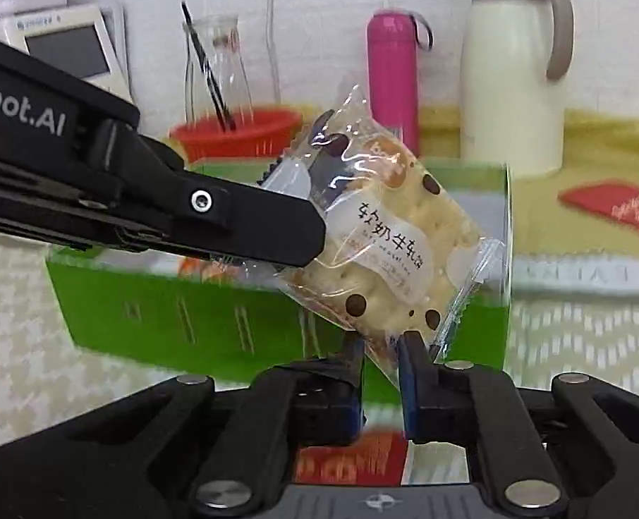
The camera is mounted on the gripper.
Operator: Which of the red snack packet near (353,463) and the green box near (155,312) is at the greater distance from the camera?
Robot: green box
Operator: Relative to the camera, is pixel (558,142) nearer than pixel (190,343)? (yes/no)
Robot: No.
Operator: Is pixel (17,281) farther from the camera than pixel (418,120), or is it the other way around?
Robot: pixel (418,120)
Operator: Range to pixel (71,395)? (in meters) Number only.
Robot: 0.289
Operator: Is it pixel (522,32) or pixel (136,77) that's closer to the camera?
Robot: pixel (522,32)
